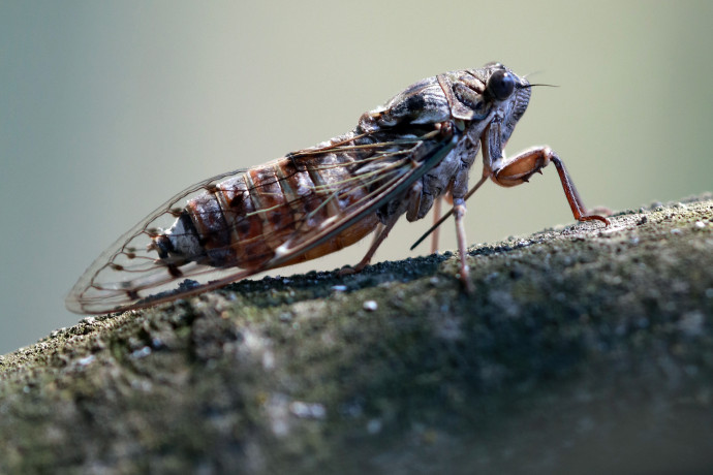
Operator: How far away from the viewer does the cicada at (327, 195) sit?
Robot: 5.2 cm.
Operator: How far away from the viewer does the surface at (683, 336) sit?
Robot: 3.9 cm.
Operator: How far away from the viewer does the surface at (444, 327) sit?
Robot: 4.1 cm.
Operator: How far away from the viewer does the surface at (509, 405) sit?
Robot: 3.8 cm.
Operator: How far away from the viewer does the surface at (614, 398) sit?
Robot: 3.8 cm.
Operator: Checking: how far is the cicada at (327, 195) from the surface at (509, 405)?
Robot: 2.1 cm.
